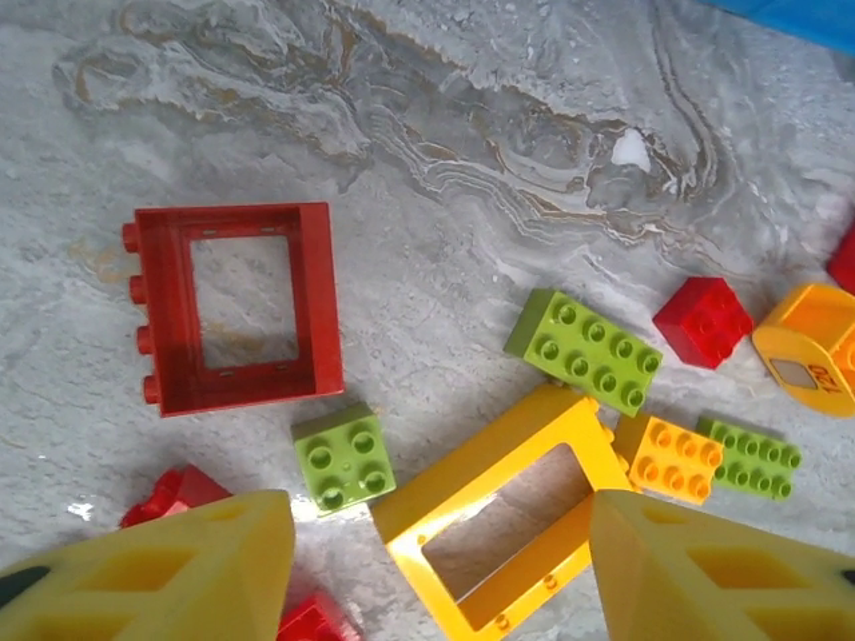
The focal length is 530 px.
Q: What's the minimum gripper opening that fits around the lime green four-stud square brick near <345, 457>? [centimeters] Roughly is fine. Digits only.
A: 3
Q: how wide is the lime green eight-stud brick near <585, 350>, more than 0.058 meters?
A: no
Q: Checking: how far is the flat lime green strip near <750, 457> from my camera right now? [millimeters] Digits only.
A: 266
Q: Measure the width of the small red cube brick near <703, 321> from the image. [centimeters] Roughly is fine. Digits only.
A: 4
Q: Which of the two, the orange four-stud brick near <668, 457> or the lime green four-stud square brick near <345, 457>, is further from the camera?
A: orange four-stud brick
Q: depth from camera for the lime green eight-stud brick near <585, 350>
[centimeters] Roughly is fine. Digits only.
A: 22
